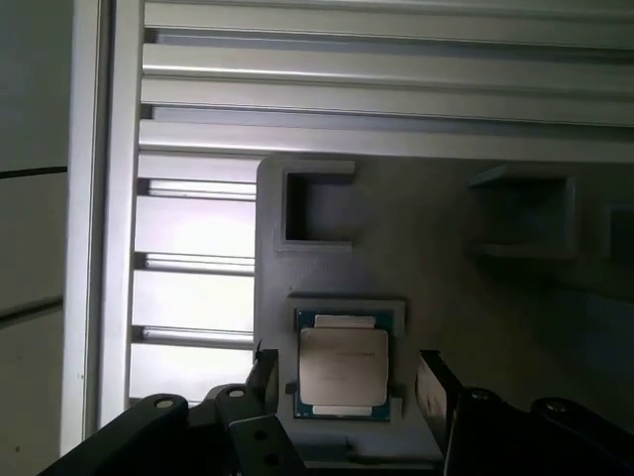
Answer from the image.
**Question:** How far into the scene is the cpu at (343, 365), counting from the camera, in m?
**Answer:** 0.187m, roughly.

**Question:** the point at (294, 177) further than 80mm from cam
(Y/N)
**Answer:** Y.

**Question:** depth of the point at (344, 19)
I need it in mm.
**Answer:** I'd say 203mm.

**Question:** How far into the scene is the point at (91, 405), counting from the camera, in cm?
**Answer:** 21.1cm.

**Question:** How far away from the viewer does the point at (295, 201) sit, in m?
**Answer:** It's 0.195m away.

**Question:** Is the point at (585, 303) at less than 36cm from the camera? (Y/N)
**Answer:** Y.

